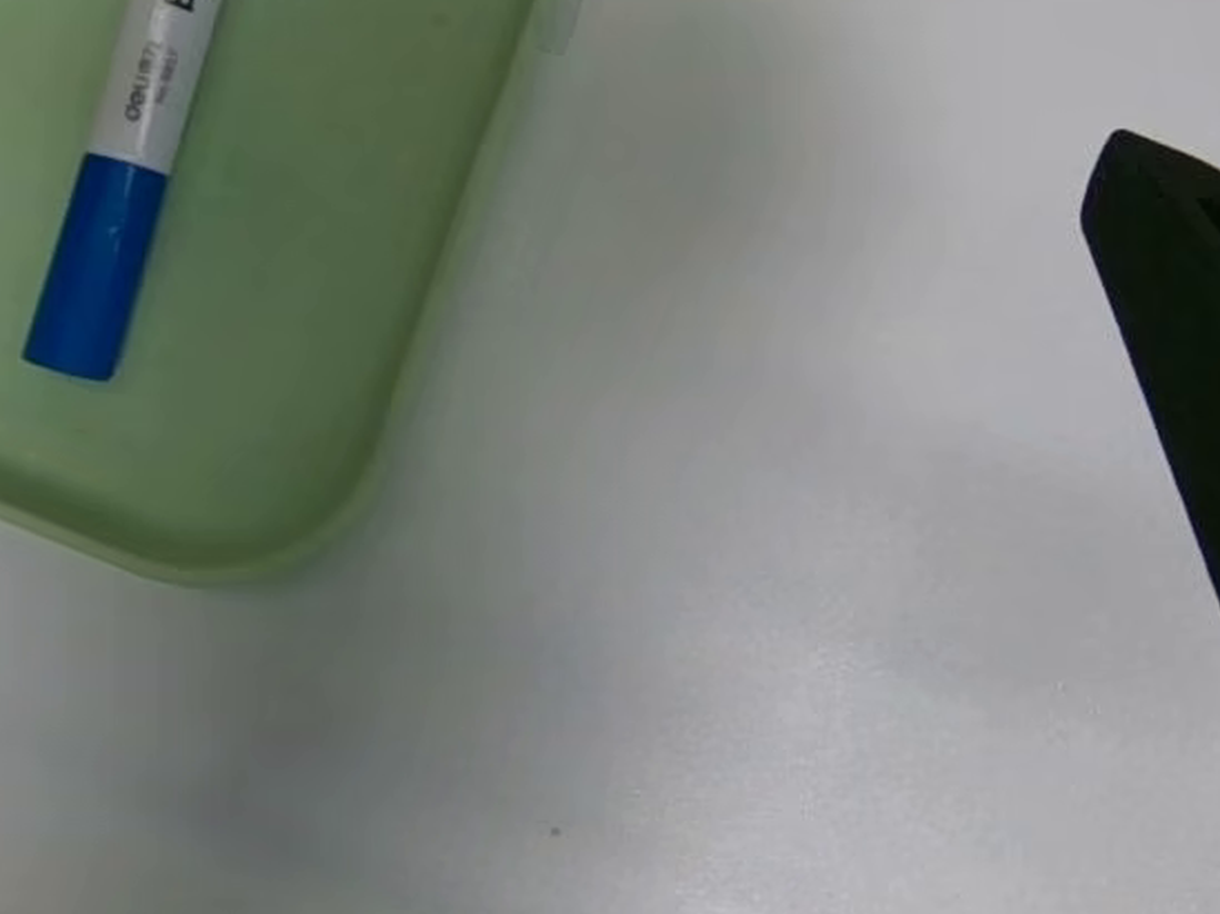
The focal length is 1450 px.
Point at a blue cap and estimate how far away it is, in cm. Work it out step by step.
Pixel: (118, 192)
Edges: (66, 372), (126, 162)
Span in the image = sqrt((126 - 66)^2 + (372 - 162)^2) = 218 px
Physical span: about 3.8 cm
Depth = focal length * physical span / span in the image = 1450 * 3.8 / 218 = 25.3 cm
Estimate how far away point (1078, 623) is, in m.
0.239
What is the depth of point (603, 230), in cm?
25.6
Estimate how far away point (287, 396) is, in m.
0.258
